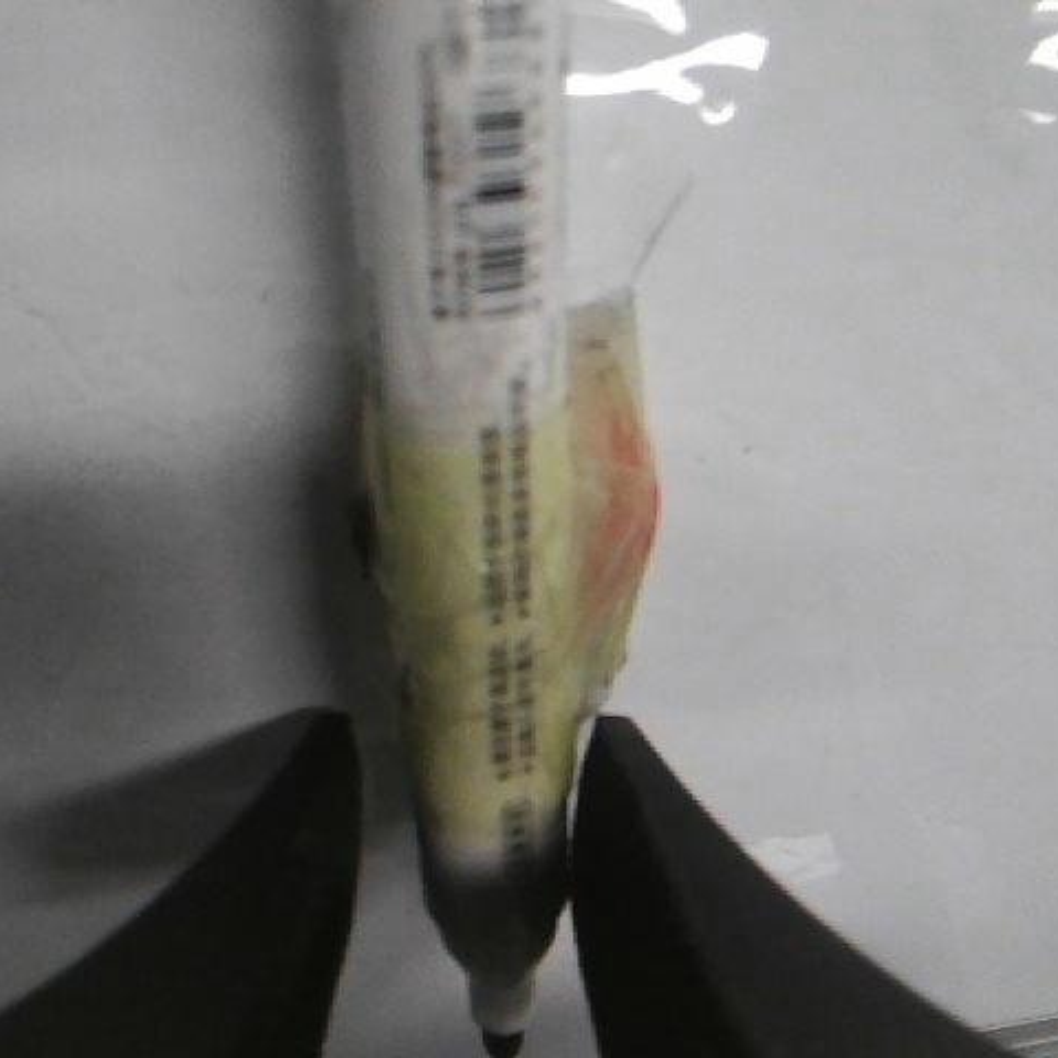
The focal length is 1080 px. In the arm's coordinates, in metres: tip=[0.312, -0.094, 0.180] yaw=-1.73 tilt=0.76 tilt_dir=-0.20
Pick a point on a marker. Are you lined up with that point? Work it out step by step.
Marker: pixel (505, 574)
Going straight down, the gripper lands at: (469, 794)
Gap right in the picture ≈ 0.000 m
Gap up in the picture ≈ 0.013 m
Picture right, in the arm's axes = (cos(yaw), sin(yaw)) = (cos(-1.73), sin(-1.73)) = (-0.159, -0.987)
Picture up, in the arm's axes = (-sin(yaw), cos(yaw)) = (0.987, -0.159)
Move = gap right × picture right + gap up × picture up = 0.000 × (-0.159, -0.987) + 0.013 × (0.987, -0.159) = (0.013, -0.002) m
Target = tip + move = (0.312, -0.094) + (0.013, -0.002) = (0.325, -0.096) m
Length of the move = √(0.013² + (-0.002)²) = 0.013 m
Lined up (within 0.02 m)? 0.013 < 0.02, so yes
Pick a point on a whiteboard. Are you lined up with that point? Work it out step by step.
Whiteboard: pixel (913, 554)
Going straight down, the gripper lands at: (469, 794)
Gap right in the picture ≈ 0.051 m
Gap up in the picture ≈ 0.028 m
Picture right, in the arm's axes = (cos(yaw), sin(yaw)) = (cos(-1.73), sin(-1.73)) = (-0.159, -0.987)
Picture up, in the arm's axes = (-sin(yaw), cos(yaw)) = (0.987, -0.159)
Move = gap right × picture right + gap up × picture up = 0.051 × (-0.159, -0.987) + 0.028 × (0.987, -0.159) = (0.020, -0.055) m
Target = tip + move = (0.312, -0.094) + (0.020, -0.055) = (0.332, -0.149) m
Length of the move = √(0.020² + (-0.055)²) = 0.059 m
Lined up (within 0.02 m)? 0.059 ≥ 0.02, so no
